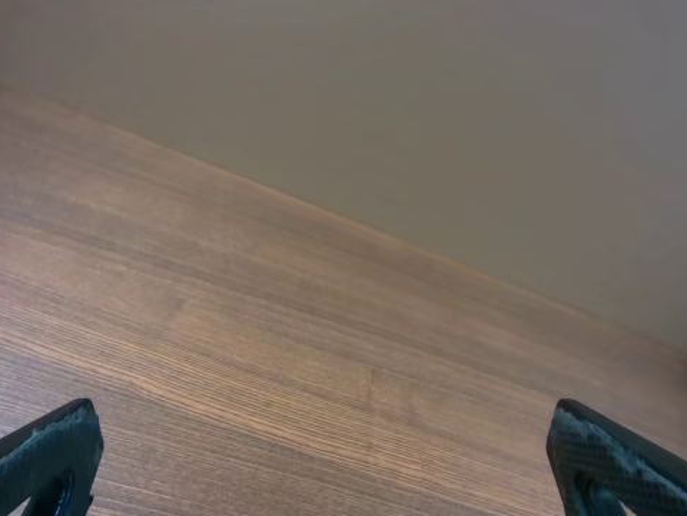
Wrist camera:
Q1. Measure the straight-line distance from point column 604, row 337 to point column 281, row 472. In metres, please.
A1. roughly 0.535 m

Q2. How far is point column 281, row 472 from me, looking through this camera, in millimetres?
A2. roughly 279 mm

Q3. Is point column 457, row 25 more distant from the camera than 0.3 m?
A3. yes

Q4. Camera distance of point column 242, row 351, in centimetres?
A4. roughly 34.9 cm

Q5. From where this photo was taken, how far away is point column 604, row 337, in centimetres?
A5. roughly 64.0 cm

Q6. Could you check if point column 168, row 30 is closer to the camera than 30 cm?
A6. no

